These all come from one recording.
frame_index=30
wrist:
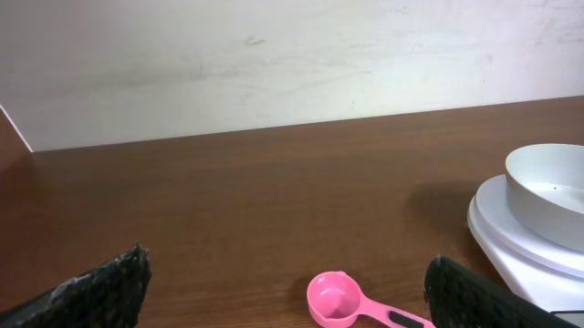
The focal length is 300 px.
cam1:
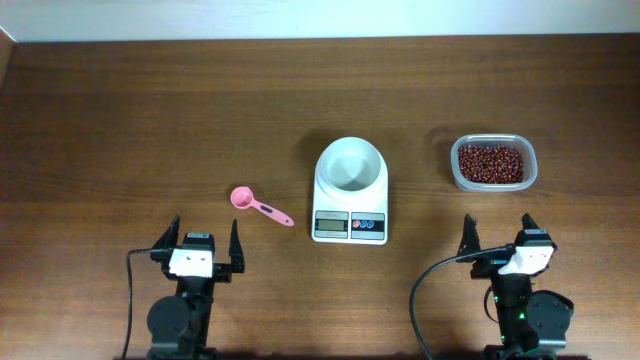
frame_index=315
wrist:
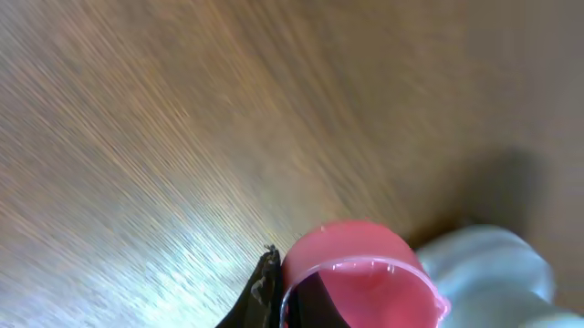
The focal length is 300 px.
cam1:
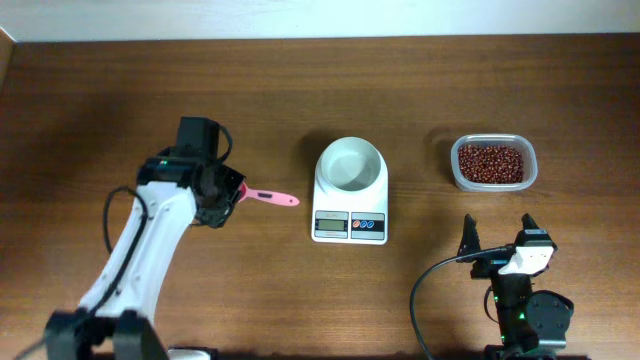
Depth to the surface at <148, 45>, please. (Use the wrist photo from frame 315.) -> That's 0.150 meters.
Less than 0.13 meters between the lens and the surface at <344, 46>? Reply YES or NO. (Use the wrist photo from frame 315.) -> NO
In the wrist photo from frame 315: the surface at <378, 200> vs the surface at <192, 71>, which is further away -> The farther one is the surface at <378, 200>.
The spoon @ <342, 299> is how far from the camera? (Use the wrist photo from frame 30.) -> It's about 0.259 meters away.
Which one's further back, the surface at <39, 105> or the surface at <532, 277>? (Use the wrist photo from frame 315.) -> The surface at <532, 277> is farther.
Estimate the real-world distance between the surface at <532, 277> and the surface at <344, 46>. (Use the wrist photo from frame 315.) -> Straight line: 0.249 meters.
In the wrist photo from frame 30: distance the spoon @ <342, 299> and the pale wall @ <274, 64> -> About 0.446 meters, straight-line.
